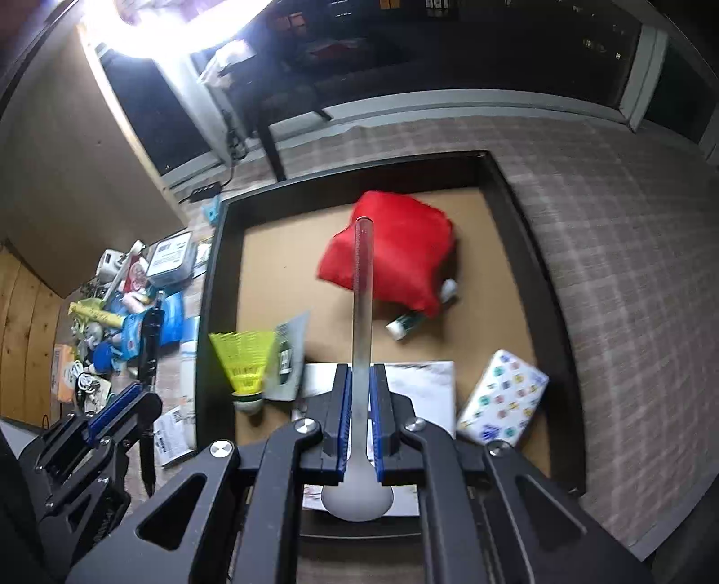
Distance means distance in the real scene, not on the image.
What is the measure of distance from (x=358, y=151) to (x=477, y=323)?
0.916 feet

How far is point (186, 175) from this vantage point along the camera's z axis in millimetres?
405

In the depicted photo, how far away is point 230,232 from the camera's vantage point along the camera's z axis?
291mm

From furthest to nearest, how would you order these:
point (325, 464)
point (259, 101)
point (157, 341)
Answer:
point (259, 101) > point (157, 341) > point (325, 464)

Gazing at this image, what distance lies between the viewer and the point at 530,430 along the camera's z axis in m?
0.189

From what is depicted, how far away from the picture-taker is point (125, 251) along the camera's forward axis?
36.0cm

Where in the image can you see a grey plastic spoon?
[360, 314]

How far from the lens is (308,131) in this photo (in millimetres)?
386

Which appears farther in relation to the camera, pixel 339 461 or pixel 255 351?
pixel 255 351

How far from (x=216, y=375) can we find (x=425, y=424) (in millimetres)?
218

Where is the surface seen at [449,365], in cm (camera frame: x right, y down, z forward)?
(6.4, 4.8, 19.0)

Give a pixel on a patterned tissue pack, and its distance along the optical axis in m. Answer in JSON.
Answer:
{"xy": [503, 399], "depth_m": 0.181}

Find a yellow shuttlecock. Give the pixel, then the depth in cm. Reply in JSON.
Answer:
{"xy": [245, 359], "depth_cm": 22.8}

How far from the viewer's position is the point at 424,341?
0.239 meters

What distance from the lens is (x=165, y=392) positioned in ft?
0.866

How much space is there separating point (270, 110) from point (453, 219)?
13.55 inches

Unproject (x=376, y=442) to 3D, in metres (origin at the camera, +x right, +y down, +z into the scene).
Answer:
(0.005, 0.042, 0.074)

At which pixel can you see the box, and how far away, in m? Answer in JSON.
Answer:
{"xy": [539, 279], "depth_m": 0.196}

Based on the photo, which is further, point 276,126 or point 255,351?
point 276,126

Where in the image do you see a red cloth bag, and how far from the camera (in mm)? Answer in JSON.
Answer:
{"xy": [396, 251], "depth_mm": 220}

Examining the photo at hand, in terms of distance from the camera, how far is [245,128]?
0.373 meters

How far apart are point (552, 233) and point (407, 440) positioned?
29.9 centimetres

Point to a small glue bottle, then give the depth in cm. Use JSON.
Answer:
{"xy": [404, 324], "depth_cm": 23.1}
